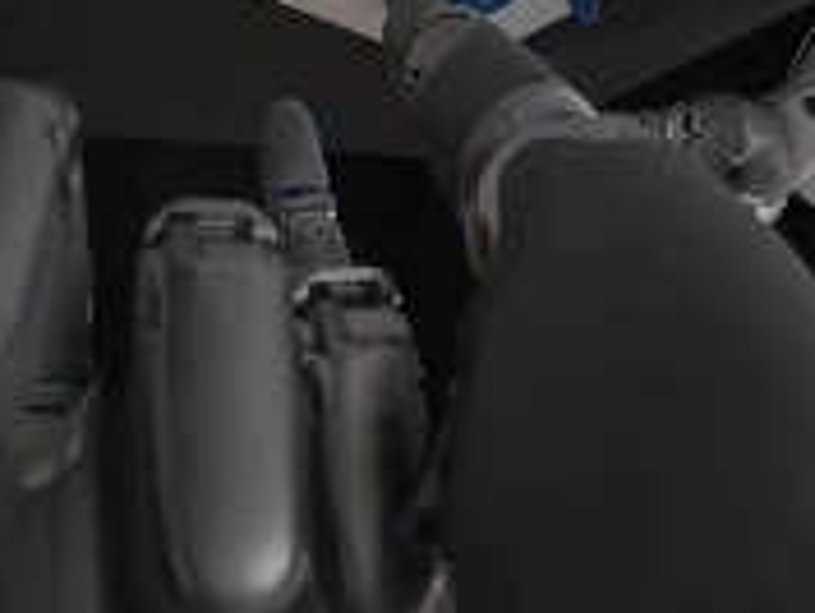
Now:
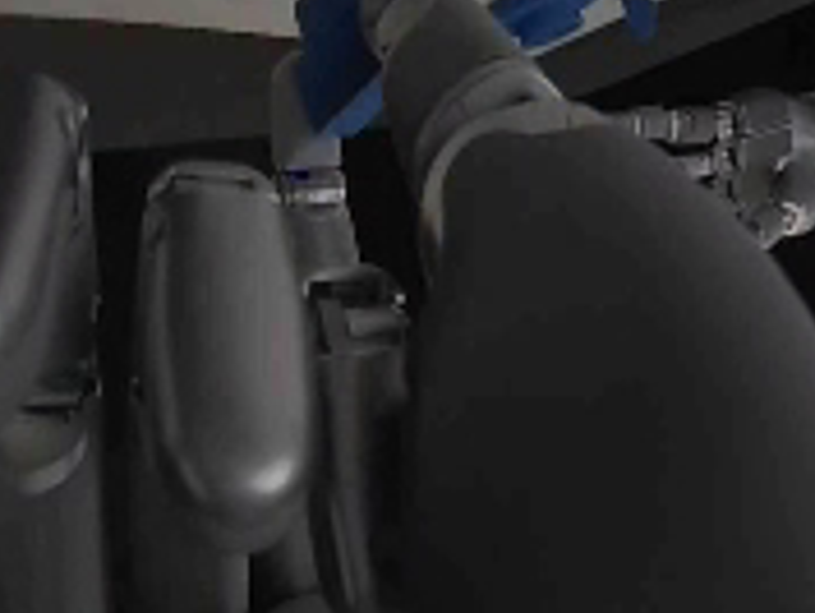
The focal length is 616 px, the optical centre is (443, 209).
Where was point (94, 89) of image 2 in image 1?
[1, 30]
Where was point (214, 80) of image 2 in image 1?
[131, 40]
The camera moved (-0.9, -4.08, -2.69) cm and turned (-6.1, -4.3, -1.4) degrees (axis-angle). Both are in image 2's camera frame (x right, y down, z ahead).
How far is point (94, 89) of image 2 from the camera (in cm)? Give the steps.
Match in image 1: (1, 30)
Lens distortion: too large to triangulate
Depth ≈ 23.2 cm
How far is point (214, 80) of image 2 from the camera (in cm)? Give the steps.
Match in image 1: (131, 40)
Lens distortion: too large to triangulate
Depth ≈ 27.9 cm
